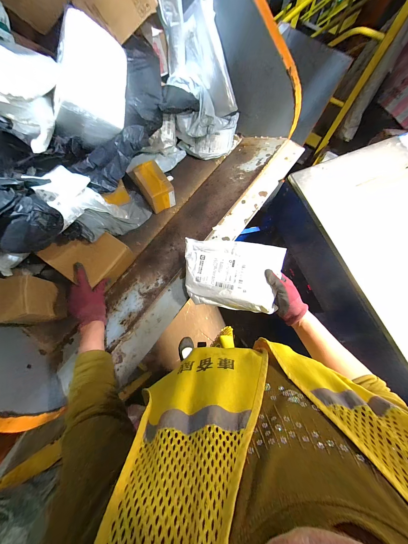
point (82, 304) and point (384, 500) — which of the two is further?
point (82, 304)

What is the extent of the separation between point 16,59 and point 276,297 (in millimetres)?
731

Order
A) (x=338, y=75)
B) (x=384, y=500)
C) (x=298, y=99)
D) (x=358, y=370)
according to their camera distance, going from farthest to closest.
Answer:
(x=338, y=75) → (x=298, y=99) → (x=358, y=370) → (x=384, y=500)

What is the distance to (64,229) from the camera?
48.7cm

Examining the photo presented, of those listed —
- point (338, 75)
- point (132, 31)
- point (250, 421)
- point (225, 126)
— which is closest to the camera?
point (250, 421)

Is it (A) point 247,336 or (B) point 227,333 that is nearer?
(B) point 227,333

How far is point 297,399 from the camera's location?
248mm

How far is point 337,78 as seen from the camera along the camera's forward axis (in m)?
1.077

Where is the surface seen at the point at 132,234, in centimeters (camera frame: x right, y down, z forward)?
(-23.5, -12.4, 65.6)

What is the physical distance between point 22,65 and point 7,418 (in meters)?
0.679

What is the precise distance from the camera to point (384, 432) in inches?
7.89

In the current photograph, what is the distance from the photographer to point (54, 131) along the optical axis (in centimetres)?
47.3

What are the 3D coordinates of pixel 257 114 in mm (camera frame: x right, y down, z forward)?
(188, -552, 702)

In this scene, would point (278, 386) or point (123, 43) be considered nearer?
point (278, 386)

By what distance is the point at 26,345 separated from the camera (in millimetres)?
533

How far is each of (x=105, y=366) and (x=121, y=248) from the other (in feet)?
0.952

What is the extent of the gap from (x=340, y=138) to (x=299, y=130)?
35.9 centimetres

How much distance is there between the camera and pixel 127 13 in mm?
459

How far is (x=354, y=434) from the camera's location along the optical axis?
20.1cm

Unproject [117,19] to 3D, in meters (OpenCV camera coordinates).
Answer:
(-0.199, -0.584, 0.464)

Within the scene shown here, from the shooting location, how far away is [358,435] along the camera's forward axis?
0.657 feet

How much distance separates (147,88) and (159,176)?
21.3 cm

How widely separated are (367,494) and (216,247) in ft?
1.322
